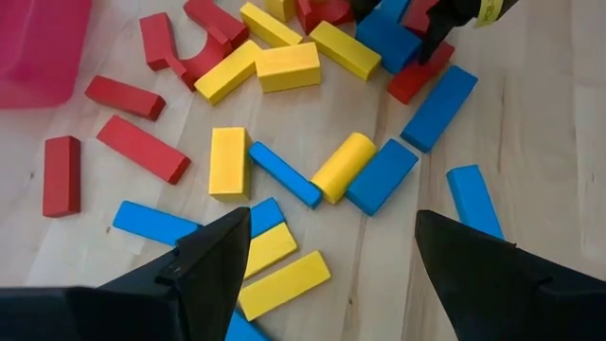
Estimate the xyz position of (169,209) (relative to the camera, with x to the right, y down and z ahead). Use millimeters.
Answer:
(-126, 34, 285)

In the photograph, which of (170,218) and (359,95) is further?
(359,95)

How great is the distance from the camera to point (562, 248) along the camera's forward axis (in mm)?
263

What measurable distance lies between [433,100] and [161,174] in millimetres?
264

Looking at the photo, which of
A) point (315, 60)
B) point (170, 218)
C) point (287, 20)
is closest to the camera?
point (170, 218)

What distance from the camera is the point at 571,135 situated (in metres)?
0.292

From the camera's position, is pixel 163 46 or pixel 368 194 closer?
pixel 368 194

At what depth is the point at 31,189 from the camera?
29.5 cm

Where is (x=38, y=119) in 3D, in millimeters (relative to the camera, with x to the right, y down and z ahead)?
(-279, -56, 317)

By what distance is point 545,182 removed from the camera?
0.280 meters

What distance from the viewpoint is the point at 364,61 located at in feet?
1.001

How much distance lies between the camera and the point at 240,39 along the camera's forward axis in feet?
1.074

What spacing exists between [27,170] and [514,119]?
483 mm

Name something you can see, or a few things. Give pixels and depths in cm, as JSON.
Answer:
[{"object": "blue block", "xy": [285, 174], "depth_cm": 26.5}, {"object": "yellow block", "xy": [229, 162], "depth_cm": 26.7}]

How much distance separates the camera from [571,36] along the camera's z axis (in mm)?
323

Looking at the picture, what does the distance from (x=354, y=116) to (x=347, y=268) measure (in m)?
0.145

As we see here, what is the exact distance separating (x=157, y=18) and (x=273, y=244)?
0.905ft

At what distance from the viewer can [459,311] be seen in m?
0.082
